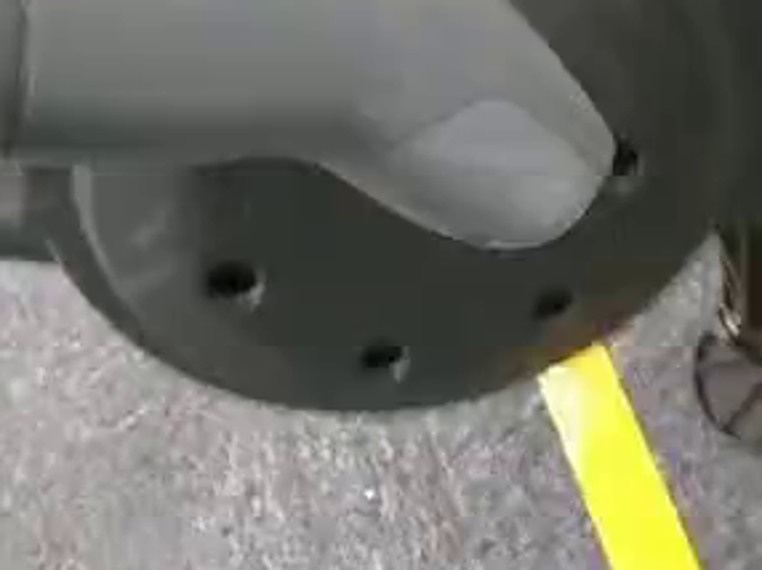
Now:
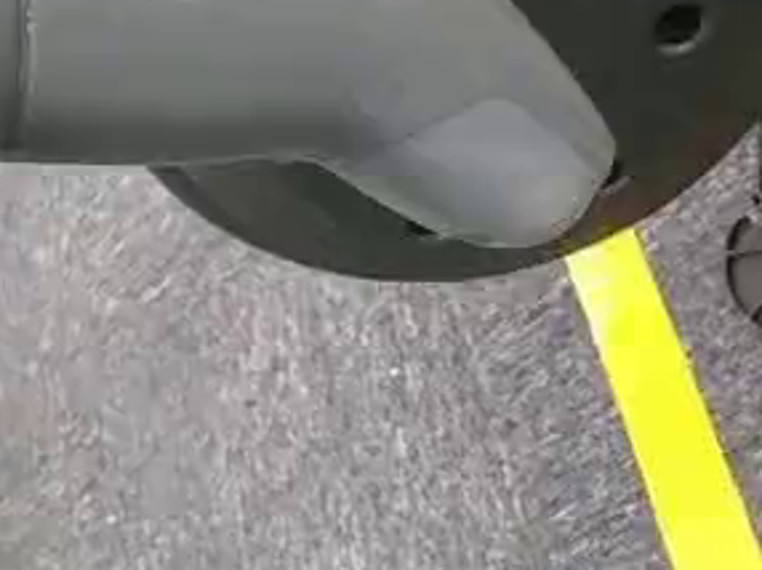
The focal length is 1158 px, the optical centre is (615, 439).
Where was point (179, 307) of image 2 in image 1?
[155, 434]
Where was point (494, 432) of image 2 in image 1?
[471, 552]
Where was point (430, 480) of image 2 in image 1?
out of view
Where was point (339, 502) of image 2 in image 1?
out of view
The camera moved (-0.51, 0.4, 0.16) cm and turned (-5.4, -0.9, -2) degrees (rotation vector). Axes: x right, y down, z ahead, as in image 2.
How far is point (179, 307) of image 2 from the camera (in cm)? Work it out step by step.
Match in image 1: (155, 434)
Lens distortion: small
Without the rotation = (155, 434) rotated by (5.4, 0.9, 2) degrees = (176, 309)
Disparity in x = 176 - 179 = -3 px, too small to triangulate
Depth by eye ~ 104.0 cm
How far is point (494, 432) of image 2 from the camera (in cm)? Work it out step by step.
Match in image 1: (471, 552)
Lens distortion: small
Without the rotation = (471, 552) rotated by (5.4, 0.9, 2) degrees = (488, 438)
Disparity in x = 488 - 494 = -6 px, too small to triangulate
Depth by eye ~ 79.1 cm
